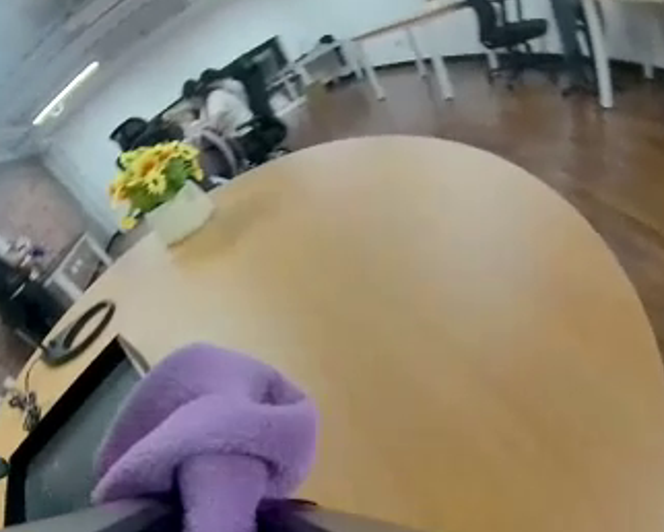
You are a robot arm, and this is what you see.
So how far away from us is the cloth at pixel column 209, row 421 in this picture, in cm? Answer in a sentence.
Looking through the camera, the cloth at pixel column 209, row 421 is about 8 cm away.
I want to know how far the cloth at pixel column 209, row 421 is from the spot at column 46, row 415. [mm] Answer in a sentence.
The Euclidean distance from the cloth at pixel column 209, row 421 to the spot at column 46, row 415 measures 353 mm.
